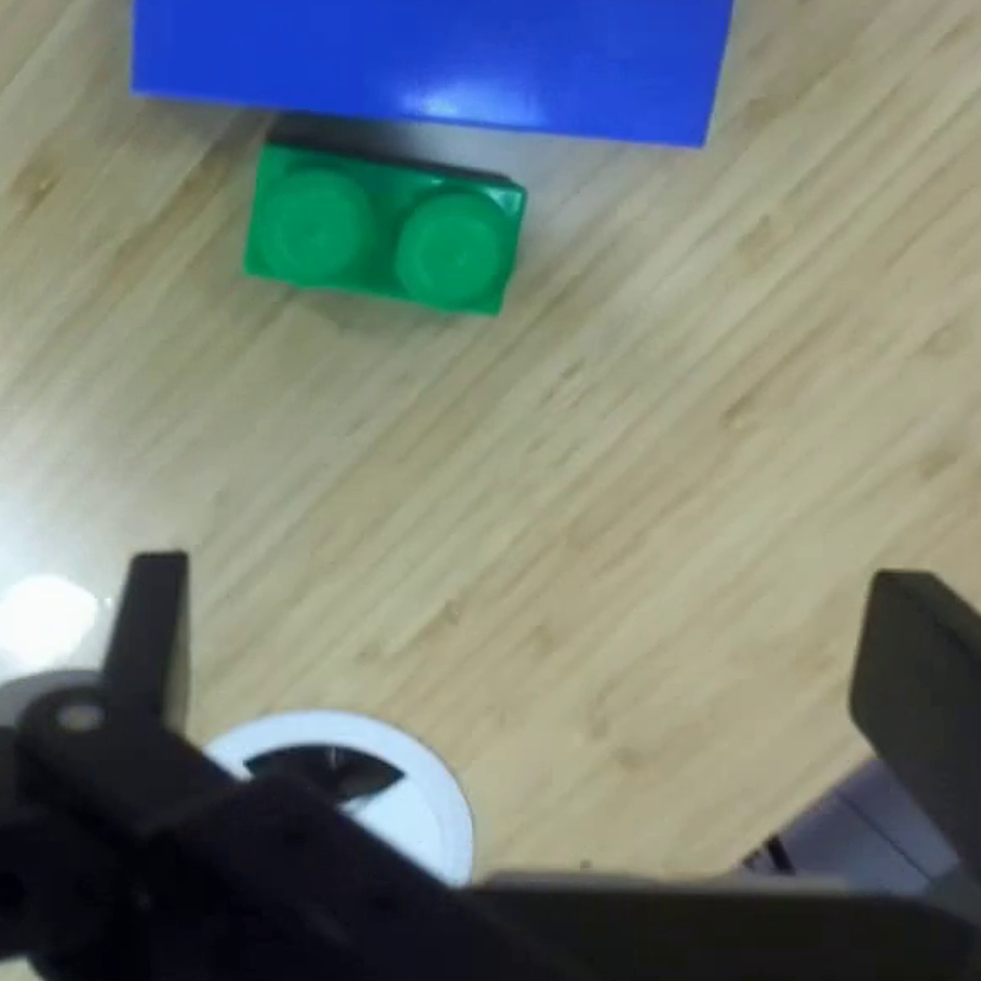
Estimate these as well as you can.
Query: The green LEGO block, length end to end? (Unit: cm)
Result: 5.8
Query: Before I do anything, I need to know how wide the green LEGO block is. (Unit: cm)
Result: 3.0
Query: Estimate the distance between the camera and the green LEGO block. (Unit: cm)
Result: 26.8
